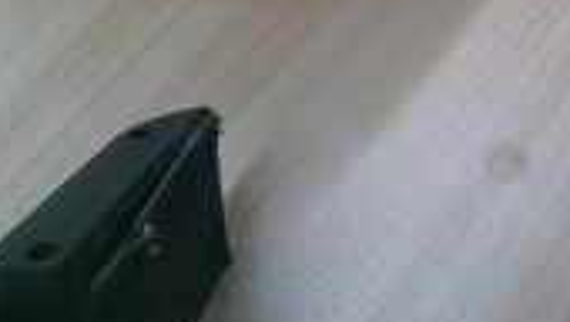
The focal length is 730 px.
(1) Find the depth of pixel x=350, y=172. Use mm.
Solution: 109
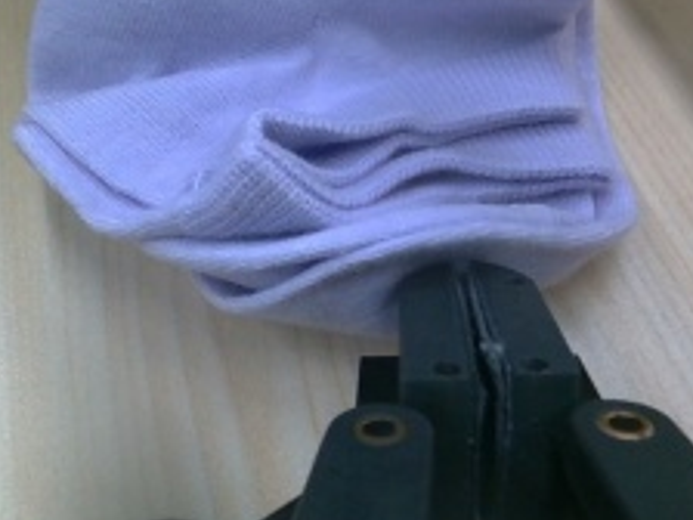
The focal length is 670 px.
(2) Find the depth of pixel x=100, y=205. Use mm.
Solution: 101
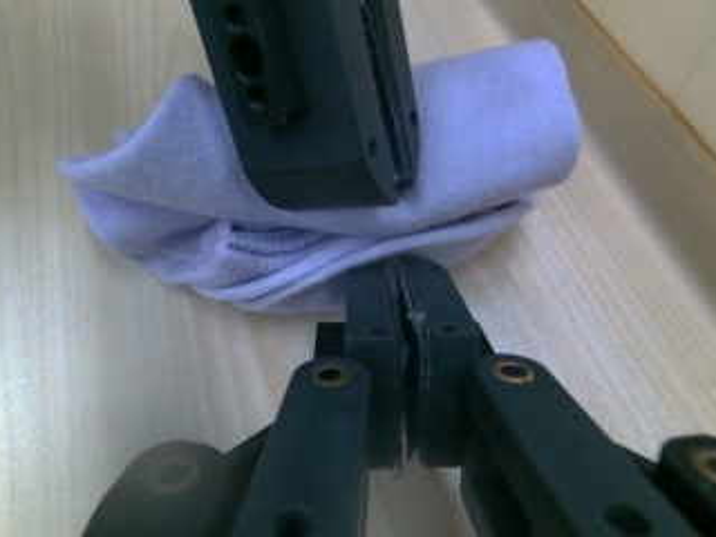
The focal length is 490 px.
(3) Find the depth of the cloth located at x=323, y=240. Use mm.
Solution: 92
